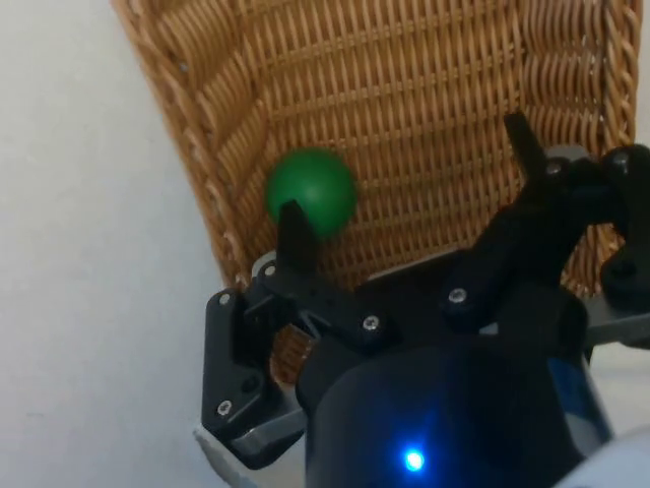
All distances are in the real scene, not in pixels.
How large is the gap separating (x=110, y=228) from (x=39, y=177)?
4.4 centimetres

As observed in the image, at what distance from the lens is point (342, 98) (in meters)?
0.300

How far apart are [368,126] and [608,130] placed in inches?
4.29

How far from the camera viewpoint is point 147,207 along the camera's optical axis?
338 millimetres

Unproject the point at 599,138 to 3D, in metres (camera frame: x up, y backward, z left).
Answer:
(0.052, -0.280, -0.123)

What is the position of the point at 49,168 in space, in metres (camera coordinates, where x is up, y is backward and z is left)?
(0.045, -0.320, 0.143)

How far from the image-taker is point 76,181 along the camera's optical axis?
32.5 centimetres

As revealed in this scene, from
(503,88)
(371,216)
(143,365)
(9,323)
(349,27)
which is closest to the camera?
(349,27)

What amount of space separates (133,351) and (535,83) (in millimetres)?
280

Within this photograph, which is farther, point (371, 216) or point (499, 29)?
point (371, 216)

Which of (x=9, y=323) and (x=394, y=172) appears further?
(x=9, y=323)

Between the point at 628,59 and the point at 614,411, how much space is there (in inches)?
11.34

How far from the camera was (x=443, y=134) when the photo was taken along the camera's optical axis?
1.037 ft

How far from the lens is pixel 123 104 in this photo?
1.000 ft

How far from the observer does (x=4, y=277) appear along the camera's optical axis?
35.4 centimetres

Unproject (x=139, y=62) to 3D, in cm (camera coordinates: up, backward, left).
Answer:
(7.3, -23.7, 7.1)

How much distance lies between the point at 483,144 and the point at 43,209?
23.5cm

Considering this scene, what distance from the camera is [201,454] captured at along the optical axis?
1.483 feet

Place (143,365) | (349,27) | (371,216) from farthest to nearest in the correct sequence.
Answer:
(143,365) > (371,216) > (349,27)

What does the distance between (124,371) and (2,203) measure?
13.2 centimetres

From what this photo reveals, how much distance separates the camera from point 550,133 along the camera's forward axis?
0.995 feet

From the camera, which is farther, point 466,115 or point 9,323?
point 9,323

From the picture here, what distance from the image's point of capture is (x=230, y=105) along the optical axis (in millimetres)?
271
